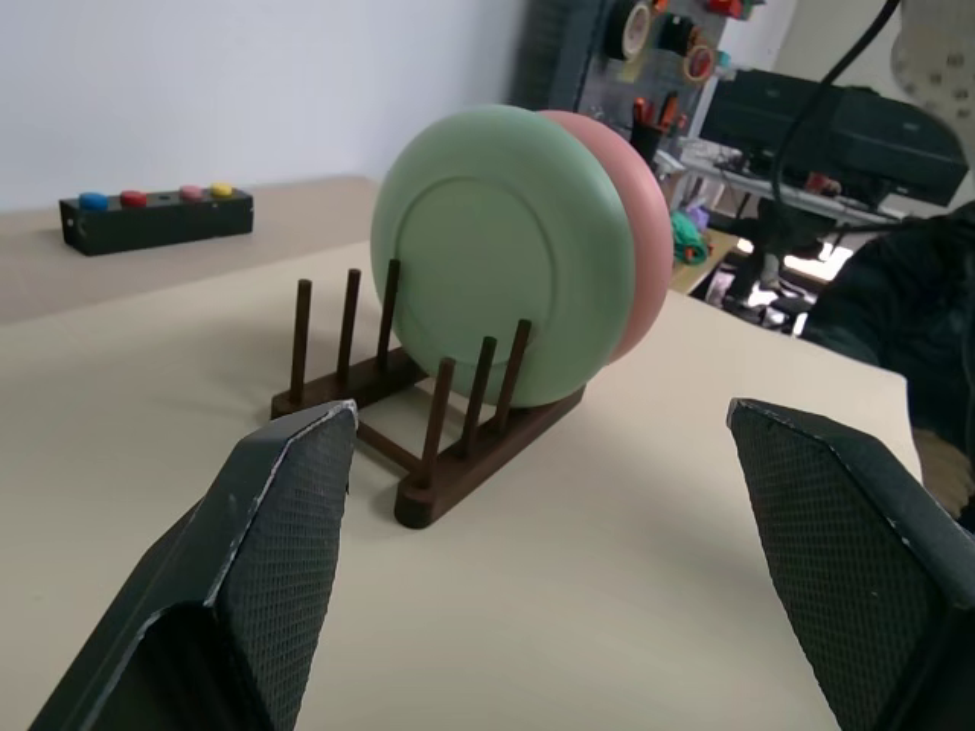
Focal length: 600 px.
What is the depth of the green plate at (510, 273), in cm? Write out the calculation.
True size ≈ 18.0 cm
Edge pixels: (446, 118), (562, 397)
Size in pixels = √((562 - 446)² + (397 - 118)²) = 302 px
Distance from the camera = focal length × true size / size in pixels = 600 × 18.0 / 302 = 35.8 cm
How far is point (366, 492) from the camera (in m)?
0.326
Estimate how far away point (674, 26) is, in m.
1.361
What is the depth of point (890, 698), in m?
0.063
